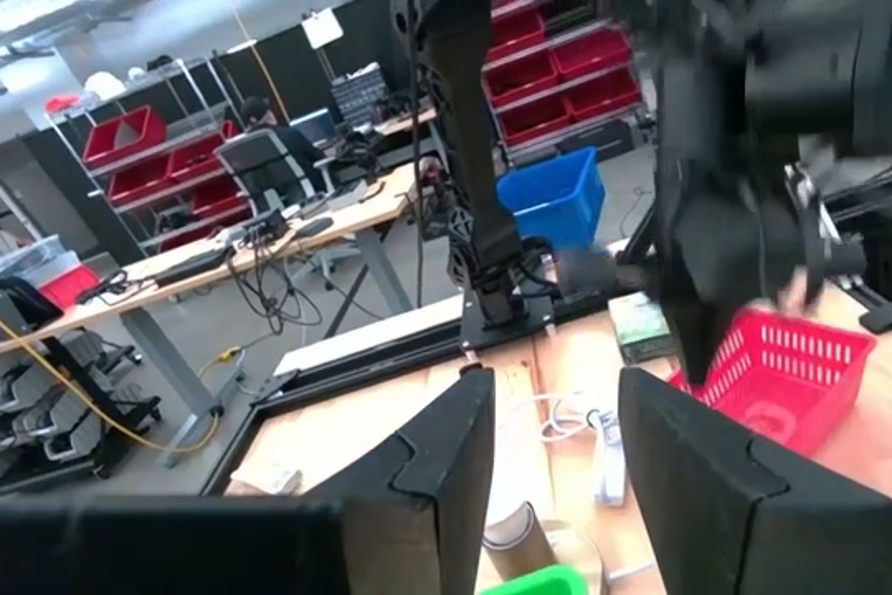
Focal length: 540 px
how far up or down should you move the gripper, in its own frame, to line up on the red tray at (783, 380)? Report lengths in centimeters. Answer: 17.2 down
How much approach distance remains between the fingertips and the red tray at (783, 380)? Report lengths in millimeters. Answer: 325
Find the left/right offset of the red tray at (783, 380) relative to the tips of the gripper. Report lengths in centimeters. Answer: 23.1 right
